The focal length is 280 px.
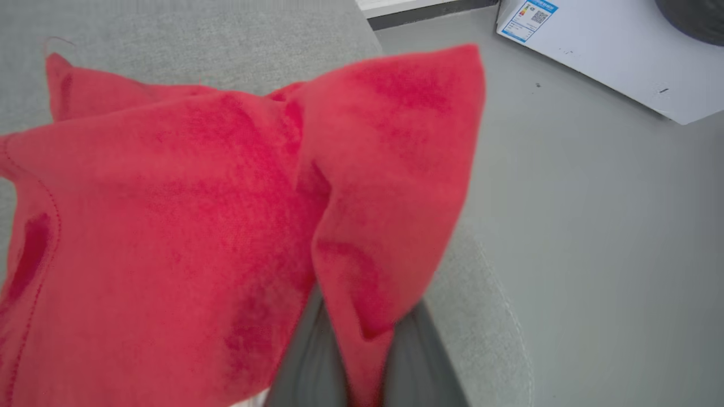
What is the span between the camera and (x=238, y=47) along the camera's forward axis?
0.179 metres

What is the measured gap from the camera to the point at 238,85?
171mm

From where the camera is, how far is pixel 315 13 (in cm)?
20.4

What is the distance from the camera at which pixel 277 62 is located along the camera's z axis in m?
0.182

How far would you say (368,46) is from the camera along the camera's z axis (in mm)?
208

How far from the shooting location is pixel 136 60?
161 mm

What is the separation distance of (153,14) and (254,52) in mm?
69

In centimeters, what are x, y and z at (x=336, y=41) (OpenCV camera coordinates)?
(-1.8, -11.7, 20.1)

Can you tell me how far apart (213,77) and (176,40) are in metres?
0.036

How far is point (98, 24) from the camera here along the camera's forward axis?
6.42 inches

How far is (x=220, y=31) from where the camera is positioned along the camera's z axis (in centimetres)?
18.0

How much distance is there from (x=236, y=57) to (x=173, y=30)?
1.70 inches

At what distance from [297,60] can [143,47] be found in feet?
0.308

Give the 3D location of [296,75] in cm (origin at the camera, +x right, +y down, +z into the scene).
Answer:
(-4.3, -8.3, 18.3)
